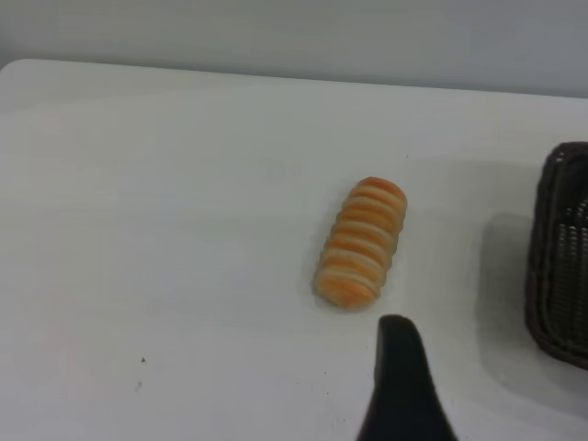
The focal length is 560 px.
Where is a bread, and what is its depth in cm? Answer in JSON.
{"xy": [360, 247], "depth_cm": 51.5}
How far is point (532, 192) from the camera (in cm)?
63.1
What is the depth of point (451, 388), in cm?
49.1
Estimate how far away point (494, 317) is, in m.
0.535
